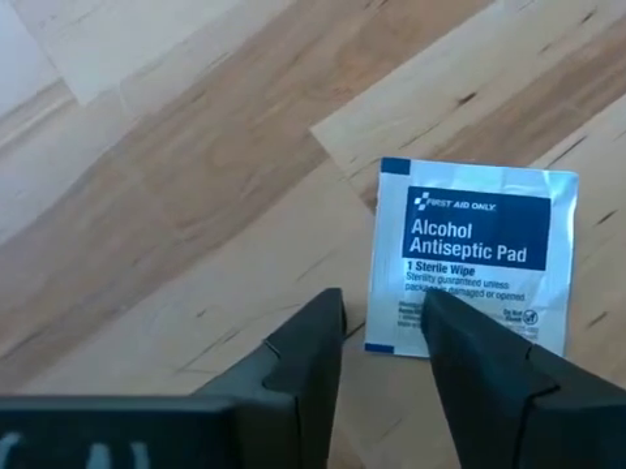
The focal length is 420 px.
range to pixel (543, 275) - 3.9 inches
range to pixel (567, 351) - 4.0 inches
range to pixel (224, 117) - 4.4 inches
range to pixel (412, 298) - 4.0 inches
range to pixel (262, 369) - 2.5 inches
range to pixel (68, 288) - 4.4 inches
